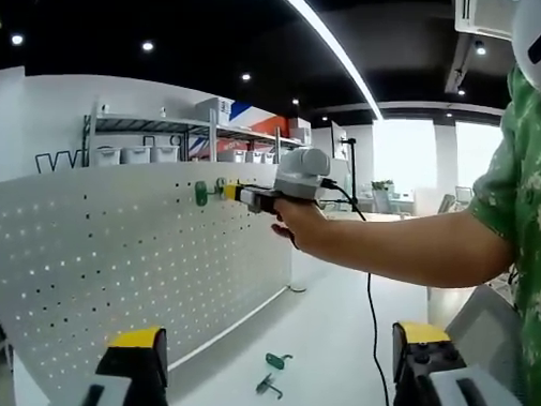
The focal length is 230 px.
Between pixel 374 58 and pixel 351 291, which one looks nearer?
pixel 351 291

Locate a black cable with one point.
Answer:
[375,330]

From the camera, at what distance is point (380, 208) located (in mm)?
3019

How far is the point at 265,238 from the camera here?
0.563 m

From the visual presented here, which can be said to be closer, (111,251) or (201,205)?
(111,251)

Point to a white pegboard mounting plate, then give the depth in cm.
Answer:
(120,250), 26.7 cm

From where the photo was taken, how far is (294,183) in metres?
0.346

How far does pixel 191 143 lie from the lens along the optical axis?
122.07 inches

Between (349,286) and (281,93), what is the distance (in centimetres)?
466.1

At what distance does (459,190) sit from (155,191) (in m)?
5.064

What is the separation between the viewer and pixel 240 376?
313 mm

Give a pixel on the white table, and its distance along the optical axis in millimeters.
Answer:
(321,389), 272 millimeters

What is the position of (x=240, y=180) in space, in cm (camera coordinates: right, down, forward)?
(-6.4, -4.8, 48.1)

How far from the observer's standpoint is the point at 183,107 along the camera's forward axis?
2.969m

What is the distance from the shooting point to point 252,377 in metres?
0.310

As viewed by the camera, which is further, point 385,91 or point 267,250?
point 385,91

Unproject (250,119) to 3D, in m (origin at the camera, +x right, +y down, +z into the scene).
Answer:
(-0.405, -1.657, 4.259)

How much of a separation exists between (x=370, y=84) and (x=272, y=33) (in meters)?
2.452

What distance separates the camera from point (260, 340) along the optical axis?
42.0 cm

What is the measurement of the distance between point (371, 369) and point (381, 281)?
0.402m
